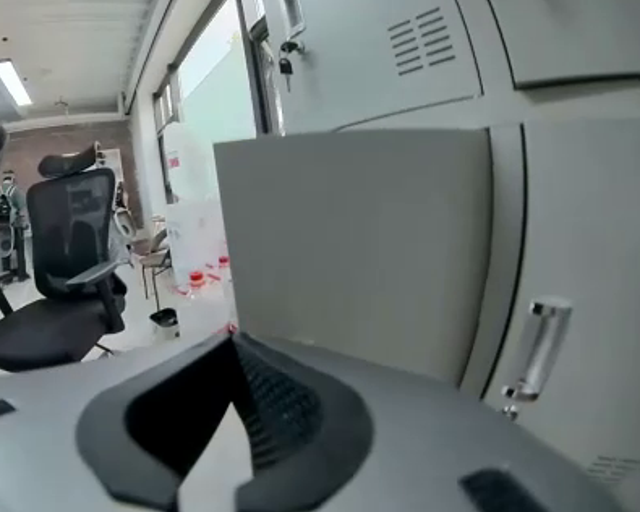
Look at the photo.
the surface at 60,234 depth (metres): 0.7
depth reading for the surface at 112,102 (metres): 2.7
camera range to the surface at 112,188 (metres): 0.8
